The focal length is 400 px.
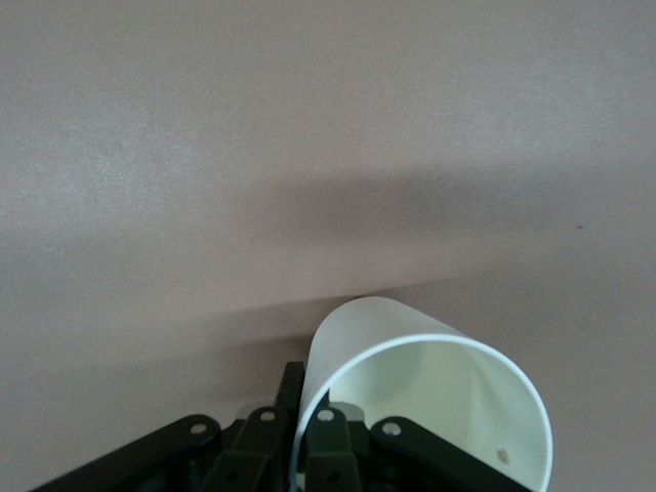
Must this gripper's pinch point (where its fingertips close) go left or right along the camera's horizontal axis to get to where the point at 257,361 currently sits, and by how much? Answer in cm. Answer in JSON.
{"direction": "left", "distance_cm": 2.6}

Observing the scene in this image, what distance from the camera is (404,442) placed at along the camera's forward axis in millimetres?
106

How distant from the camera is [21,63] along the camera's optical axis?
0.165 m

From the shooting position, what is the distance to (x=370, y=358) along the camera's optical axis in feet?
0.631

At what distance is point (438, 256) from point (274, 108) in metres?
0.105

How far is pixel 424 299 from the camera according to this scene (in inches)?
7.81

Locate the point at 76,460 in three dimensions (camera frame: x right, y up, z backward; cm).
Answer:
(-12.5, -10.3, -19.2)

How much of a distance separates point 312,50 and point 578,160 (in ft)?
0.460

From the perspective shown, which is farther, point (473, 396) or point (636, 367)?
point (636, 367)

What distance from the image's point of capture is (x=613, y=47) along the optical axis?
0.622 ft

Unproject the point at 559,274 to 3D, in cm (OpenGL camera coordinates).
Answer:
(11.8, -1.2, -20.4)

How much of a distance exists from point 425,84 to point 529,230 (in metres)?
0.088

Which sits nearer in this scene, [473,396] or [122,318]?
[473,396]

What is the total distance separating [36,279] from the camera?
178 millimetres

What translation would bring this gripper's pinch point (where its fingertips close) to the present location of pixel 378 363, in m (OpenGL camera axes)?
(0.033, 0.007, -0.029)

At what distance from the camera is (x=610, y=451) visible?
22.3cm

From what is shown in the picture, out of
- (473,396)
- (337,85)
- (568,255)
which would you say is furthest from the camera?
(568,255)

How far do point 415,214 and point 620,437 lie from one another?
6.94 inches

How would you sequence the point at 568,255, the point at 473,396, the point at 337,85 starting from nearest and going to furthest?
the point at 473,396 < the point at 337,85 < the point at 568,255

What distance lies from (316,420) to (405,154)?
0.408 feet

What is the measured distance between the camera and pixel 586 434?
0.220 metres

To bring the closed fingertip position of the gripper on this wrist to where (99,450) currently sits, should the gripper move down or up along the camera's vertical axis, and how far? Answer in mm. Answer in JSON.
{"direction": "down", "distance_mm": 36}

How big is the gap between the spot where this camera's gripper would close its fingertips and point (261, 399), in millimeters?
43

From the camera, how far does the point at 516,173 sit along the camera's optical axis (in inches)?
7.62

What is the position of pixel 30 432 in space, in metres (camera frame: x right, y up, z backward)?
(-0.143, -0.087, -0.188)

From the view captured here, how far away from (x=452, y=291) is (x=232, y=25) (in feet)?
0.525

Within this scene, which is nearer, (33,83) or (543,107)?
(33,83)
